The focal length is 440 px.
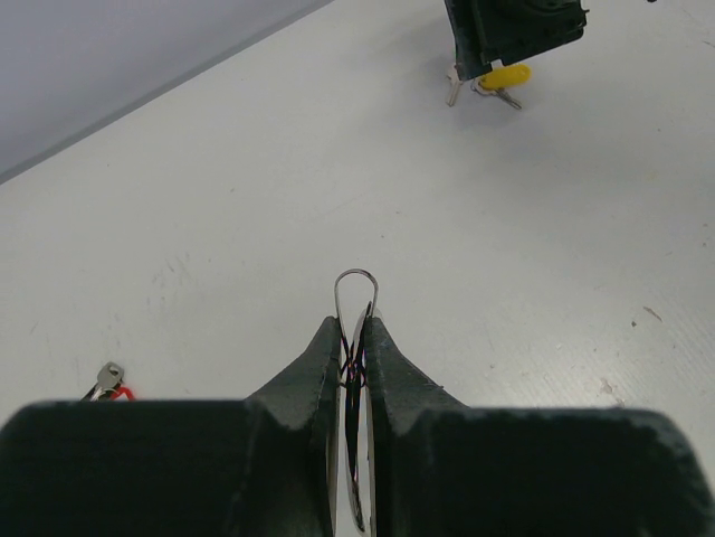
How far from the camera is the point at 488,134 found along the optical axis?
0.411 metres

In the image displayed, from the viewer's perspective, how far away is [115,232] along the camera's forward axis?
466mm

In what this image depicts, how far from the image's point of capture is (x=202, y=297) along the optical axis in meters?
0.416

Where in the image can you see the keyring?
[355,289]

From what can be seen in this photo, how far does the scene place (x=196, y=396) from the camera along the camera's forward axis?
0.383 meters

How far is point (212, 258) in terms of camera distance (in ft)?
1.403

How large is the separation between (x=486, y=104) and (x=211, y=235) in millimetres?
299

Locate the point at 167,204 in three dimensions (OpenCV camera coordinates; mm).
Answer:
(-203, -73, 464)

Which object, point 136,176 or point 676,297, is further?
point 136,176

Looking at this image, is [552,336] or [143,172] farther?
[143,172]

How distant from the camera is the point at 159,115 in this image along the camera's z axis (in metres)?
0.512

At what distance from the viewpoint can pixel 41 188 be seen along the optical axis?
0.513m

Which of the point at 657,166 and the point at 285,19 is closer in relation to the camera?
the point at 657,166

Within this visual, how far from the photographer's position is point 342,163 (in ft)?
1.424

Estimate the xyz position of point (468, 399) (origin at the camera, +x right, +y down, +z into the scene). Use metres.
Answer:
(0.085, 0.097, 0.336)

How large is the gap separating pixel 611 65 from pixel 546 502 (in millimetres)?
489

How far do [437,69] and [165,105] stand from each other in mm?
317

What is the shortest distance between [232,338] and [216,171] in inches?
7.27
